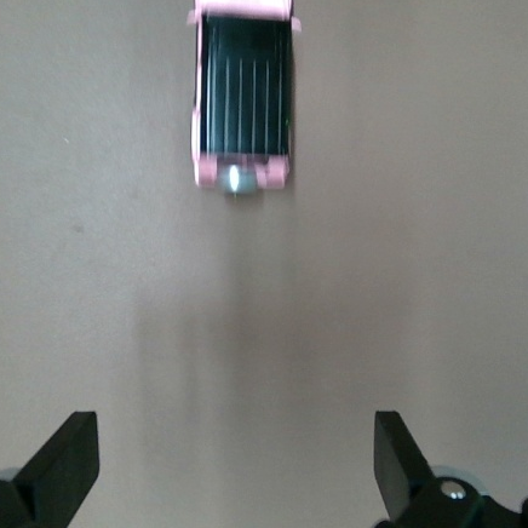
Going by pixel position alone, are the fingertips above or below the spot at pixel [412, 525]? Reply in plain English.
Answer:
The fingertips appear above the spot at pixel [412, 525] in the 2D image.
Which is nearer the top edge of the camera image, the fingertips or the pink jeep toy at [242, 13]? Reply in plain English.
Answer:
The pink jeep toy at [242, 13] is closer to the top edge than the fingertips.
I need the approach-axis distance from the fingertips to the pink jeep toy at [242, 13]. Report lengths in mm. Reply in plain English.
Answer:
Looking down the gripper's axis, the fingertips are behind the pink jeep toy by 90 mm.
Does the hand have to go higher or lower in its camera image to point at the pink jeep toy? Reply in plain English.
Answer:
Per the wrist feed, pointing the jaws at the pink jeep toy needs a move up.
